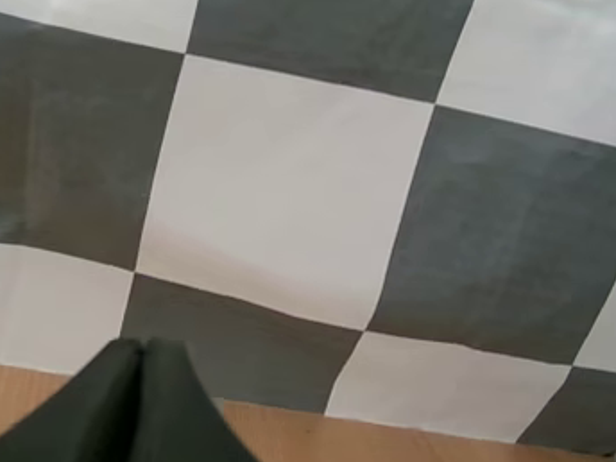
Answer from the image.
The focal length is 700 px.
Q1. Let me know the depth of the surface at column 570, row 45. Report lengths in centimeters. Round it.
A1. 43 cm

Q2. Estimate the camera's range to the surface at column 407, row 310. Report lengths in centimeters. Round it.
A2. 47 cm

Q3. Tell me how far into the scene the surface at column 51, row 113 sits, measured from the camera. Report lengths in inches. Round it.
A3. 15 in

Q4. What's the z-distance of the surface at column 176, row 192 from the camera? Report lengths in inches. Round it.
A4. 16 in

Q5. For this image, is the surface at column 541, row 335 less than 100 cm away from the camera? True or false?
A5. true

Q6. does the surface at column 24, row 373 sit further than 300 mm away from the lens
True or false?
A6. true

